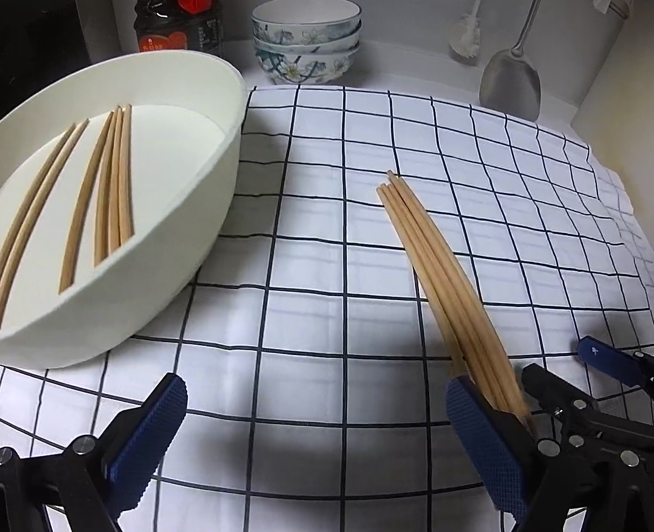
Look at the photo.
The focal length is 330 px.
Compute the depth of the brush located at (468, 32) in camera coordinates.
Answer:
32.6 cm
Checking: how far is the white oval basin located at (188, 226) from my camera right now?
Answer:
14.1 cm
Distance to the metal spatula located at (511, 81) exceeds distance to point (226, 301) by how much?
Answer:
12.1 cm
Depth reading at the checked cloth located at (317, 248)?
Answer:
21.6 cm
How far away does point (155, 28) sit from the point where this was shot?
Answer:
23.9 cm
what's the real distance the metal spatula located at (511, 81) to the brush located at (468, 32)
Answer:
9.2 cm
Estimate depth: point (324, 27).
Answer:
25.3 cm
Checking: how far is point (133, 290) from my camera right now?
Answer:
12.7 cm
